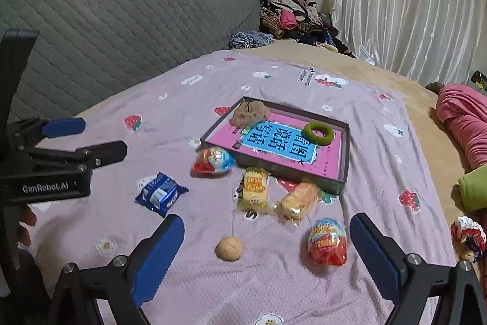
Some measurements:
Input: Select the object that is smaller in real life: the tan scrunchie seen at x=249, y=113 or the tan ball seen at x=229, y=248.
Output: tan ball
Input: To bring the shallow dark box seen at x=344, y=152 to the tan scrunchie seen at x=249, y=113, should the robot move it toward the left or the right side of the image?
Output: left
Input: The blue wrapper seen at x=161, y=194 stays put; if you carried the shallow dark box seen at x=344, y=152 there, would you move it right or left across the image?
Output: left
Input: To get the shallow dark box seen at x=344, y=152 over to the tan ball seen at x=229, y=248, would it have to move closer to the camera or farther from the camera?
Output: closer
